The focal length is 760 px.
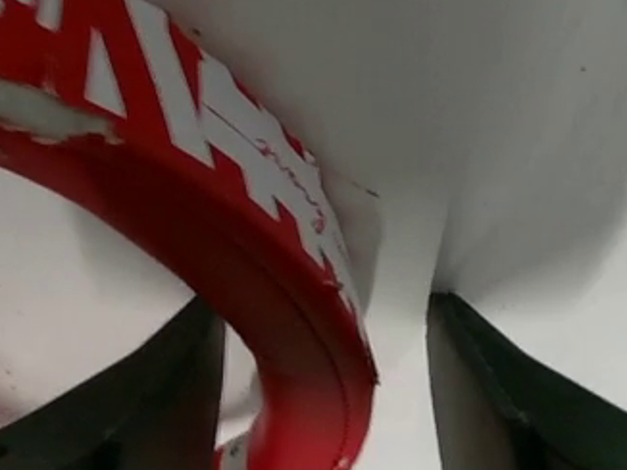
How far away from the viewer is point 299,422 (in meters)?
0.143

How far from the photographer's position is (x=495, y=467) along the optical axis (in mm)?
84

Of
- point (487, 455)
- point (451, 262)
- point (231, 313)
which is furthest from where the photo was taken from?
point (451, 262)

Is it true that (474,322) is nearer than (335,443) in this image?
Yes

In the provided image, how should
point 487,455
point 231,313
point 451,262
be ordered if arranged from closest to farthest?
point 487,455, point 231,313, point 451,262

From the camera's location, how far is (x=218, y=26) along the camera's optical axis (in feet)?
0.322

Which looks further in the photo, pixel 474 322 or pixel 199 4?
pixel 474 322

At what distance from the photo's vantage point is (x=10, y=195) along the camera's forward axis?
5.09 inches

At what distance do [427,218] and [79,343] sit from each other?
8.6cm

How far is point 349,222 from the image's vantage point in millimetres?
129

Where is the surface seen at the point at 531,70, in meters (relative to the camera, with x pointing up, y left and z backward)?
(0.022, -0.030, -0.100)

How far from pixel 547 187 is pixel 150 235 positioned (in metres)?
0.062

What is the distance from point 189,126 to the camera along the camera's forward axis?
91 millimetres

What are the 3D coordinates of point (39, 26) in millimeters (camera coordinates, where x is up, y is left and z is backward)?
(22, 29, -81)

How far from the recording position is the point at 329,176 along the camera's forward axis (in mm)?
120

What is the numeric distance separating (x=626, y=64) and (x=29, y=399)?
161 millimetres

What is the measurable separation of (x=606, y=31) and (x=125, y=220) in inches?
2.57

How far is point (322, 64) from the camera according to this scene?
0.102m

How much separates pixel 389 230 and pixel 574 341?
0.054m

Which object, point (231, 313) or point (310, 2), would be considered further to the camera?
point (231, 313)

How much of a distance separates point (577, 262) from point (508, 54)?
5.1 cm

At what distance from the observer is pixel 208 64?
98 millimetres

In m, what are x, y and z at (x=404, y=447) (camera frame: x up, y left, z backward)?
(-0.057, -0.025, -0.204)
